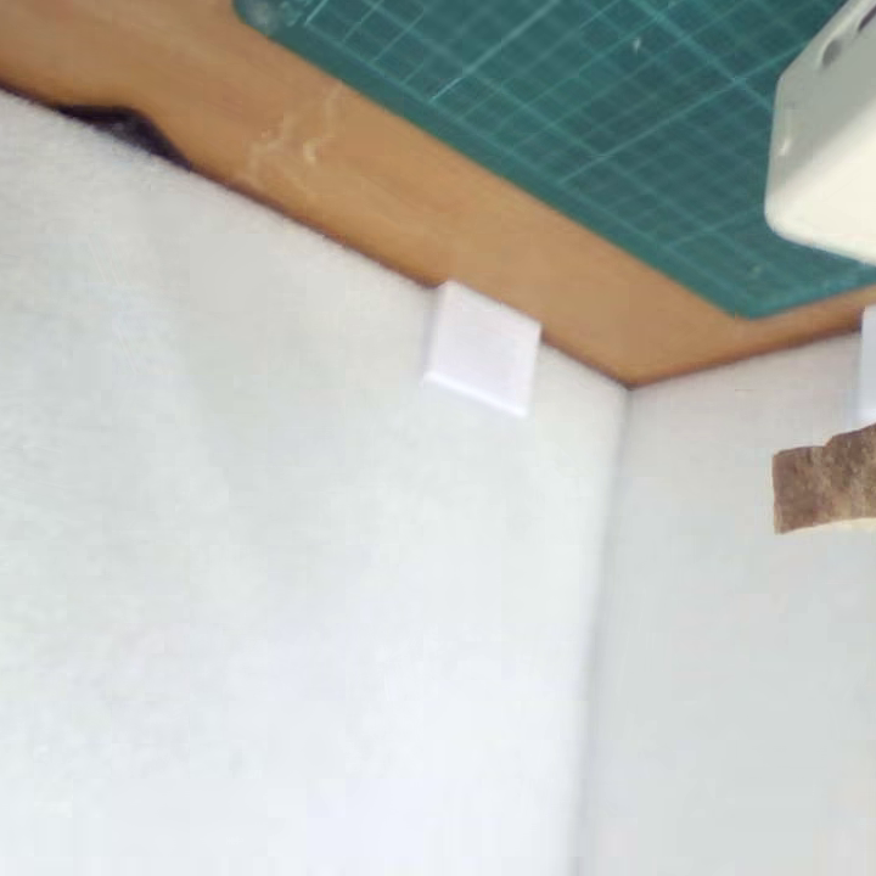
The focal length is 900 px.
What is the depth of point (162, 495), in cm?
44.0
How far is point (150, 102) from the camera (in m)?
0.43
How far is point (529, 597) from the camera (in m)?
0.56
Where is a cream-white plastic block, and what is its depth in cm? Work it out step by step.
Position in the image: (482, 344)
Edges: (465, 395), (500, 303)
Apparent span = sqrt((500 - 465)**2 + (395 - 303)**2) = 98 px
Physical span ~ 6.1 cm
Distance from the camera = focal length * physical span / apparent span = 900 * 6.1 / 98 = 56.0 cm
